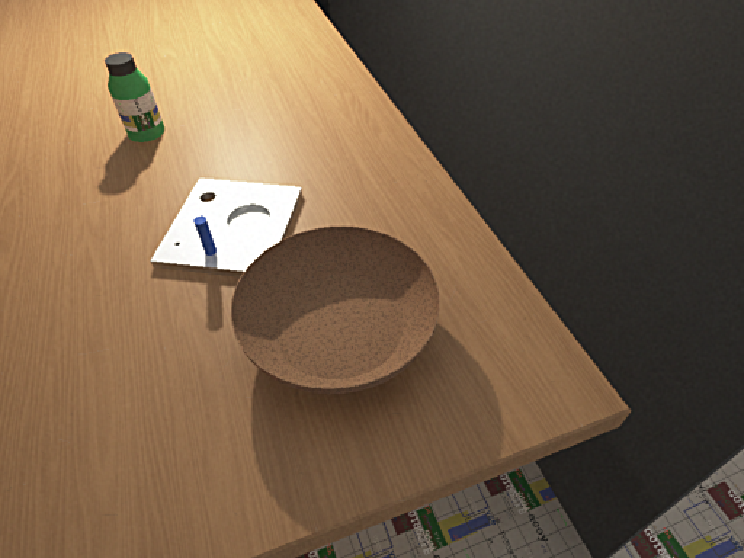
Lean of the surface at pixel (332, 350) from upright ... 90°
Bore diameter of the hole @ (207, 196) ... 1.8 centimetres
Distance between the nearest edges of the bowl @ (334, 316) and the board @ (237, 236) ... 1.9 centimetres
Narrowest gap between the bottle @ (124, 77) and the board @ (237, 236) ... 11.8 centimetres
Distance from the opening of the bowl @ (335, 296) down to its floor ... 3.4 centimetres
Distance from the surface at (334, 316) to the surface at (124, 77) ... 37.9 centimetres
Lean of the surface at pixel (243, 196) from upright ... 89°
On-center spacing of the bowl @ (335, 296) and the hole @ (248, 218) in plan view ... 16.3 centimetres
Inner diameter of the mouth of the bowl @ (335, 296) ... 16.2 centimetres
